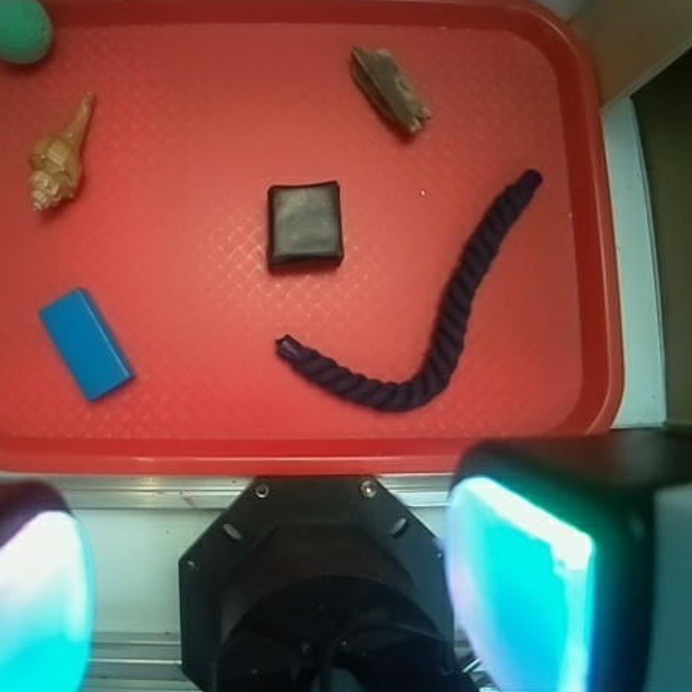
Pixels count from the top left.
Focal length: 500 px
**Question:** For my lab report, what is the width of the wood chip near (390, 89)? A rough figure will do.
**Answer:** 25mm

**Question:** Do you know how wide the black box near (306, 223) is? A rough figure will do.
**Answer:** 42mm

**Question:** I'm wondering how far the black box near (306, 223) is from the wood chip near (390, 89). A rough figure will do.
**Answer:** 103mm

